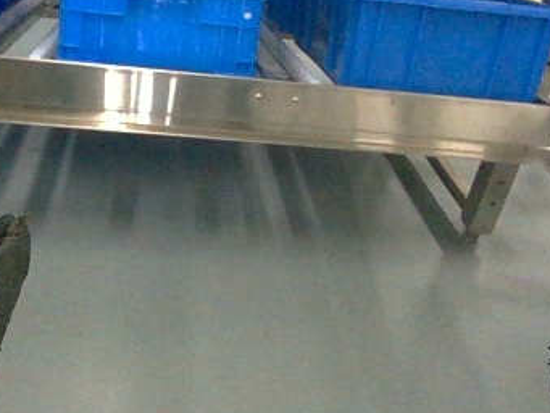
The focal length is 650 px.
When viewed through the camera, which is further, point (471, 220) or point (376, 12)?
point (471, 220)

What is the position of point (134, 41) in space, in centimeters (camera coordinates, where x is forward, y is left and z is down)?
(97.9, 22.0, -26.1)

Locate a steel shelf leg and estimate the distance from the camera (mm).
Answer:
[494, 196], 1284 mm

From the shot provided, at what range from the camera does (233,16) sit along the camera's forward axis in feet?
3.213

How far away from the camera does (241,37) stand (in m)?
0.992

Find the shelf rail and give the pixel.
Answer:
(131, 95)

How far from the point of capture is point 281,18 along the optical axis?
48.82 inches

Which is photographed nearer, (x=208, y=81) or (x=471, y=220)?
(x=208, y=81)

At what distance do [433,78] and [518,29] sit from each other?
0.503 ft

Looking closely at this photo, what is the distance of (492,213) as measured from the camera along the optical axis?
135.3cm

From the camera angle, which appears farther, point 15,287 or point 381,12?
point 381,12

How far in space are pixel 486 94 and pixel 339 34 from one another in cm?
25.6

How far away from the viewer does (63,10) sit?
35.29 inches

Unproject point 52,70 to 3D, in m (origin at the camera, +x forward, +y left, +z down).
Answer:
(0.861, 0.311, -0.191)

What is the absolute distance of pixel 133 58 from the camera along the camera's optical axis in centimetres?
98.7

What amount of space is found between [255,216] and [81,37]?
60.5cm

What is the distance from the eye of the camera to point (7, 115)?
2.882ft

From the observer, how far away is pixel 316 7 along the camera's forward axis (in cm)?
109.7

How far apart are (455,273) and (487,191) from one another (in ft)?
0.562
